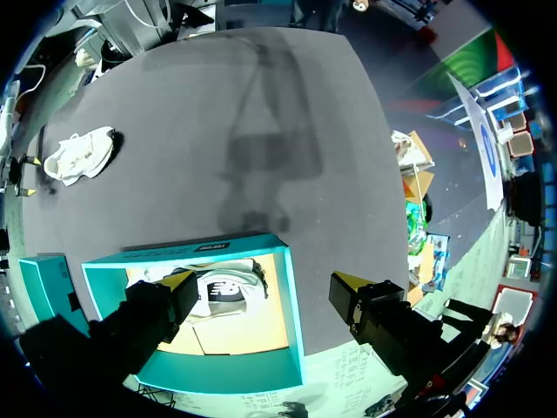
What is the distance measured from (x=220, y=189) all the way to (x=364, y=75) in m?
0.54

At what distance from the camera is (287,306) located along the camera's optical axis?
0.28 metres

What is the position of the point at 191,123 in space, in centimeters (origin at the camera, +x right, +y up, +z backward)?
(-18.0, 18.8, -34.9)

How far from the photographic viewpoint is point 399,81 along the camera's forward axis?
4.843ft

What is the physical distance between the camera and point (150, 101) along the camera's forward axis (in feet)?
1.10

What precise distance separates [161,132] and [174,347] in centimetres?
52.9

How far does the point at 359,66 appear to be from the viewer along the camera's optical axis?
407mm

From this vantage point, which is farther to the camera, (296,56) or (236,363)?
(296,56)

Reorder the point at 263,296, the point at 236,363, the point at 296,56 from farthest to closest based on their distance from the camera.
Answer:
the point at 296,56 → the point at 236,363 → the point at 263,296

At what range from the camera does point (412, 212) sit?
884 millimetres

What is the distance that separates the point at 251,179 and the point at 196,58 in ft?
1.29

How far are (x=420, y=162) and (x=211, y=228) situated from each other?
1.07m

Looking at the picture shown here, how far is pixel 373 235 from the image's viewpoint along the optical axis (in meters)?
0.39

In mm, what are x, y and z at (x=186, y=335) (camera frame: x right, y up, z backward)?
(-203, -302, -325)

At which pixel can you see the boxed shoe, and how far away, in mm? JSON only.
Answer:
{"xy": [222, 287], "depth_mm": 303}

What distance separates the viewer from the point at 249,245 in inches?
10.46

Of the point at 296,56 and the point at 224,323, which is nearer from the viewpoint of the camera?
the point at 224,323

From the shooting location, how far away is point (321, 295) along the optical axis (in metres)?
0.38
